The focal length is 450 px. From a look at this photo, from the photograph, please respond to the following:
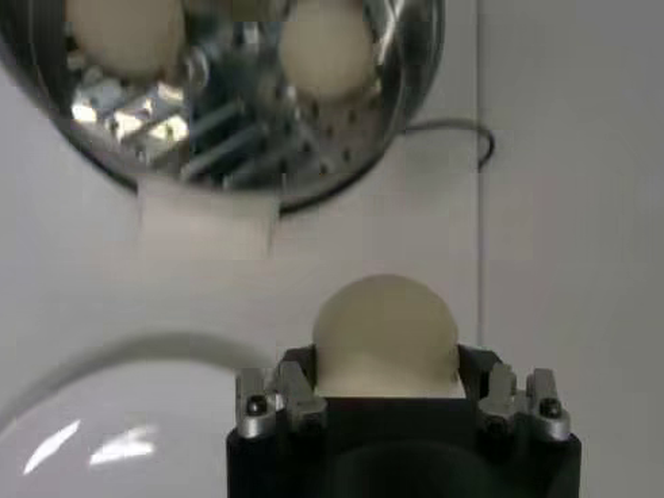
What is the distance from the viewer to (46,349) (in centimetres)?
42.5

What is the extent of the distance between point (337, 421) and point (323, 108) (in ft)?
0.884

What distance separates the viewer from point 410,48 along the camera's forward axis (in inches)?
13.29

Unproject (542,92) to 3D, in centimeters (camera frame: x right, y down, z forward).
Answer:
(29.1, -21.5, 59.4)

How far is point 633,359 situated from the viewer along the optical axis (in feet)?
1.814

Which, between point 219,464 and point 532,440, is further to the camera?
point 219,464

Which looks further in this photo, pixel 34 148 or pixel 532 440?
pixel 34 148

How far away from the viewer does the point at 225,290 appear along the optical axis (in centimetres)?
46.9

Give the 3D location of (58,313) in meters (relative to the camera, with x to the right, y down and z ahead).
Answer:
(-0.255, 0.060, 0.433)

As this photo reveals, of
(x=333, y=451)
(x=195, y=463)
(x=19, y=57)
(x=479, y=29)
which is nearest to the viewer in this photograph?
(x=333, y=451)

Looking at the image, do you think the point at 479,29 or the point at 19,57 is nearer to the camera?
the point at 19,57

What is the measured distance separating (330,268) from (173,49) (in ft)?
0.852

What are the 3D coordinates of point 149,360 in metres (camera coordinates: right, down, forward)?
(-0.174, 0.107, 0.437)

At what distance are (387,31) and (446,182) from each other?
0.250 m

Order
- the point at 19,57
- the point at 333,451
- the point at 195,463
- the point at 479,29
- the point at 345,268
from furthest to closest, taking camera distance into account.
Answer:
the point at 479,29 → the point at 345,268 → the point at 195,463 → the point at 19,57 → the point at 333,451

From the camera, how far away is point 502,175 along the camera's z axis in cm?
56.0

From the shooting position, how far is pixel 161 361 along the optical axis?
16.87 inches

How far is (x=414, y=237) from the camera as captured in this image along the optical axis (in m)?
0.537

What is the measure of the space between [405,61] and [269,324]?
0.284 m

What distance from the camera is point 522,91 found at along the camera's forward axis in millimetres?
585

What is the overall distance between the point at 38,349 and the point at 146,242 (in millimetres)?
134

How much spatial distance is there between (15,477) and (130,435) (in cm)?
9.1

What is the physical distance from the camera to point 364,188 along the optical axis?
53.2 centimetres
